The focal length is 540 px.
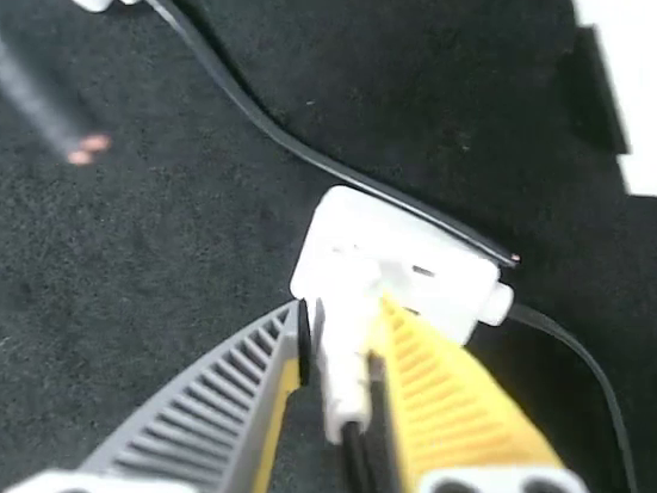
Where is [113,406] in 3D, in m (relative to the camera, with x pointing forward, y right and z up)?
(0.161, -0.063, -0.047)

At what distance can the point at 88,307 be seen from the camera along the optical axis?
0.519 ft

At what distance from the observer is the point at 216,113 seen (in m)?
0.152

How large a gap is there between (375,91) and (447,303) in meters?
0.061

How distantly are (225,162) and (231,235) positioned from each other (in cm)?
2.1

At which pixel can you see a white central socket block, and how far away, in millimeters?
(392, 270), 138 millimeters

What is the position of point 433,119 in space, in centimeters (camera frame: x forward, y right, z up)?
(15.0, 2.9, 3.5)

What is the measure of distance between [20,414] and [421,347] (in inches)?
4.89

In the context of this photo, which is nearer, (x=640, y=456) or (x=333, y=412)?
(x=333, y=412)

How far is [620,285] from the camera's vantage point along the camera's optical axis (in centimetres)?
15.4

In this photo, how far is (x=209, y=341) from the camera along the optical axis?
0.158 m

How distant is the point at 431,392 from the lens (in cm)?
9.9

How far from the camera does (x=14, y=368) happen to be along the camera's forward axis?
0.527ft

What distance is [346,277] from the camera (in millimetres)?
131

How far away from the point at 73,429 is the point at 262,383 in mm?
93

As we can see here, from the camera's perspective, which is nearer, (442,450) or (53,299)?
(442,450)

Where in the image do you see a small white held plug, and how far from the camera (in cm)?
(348, 377), 10.8 cm

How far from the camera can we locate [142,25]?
150mm

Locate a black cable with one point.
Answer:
[268,127]
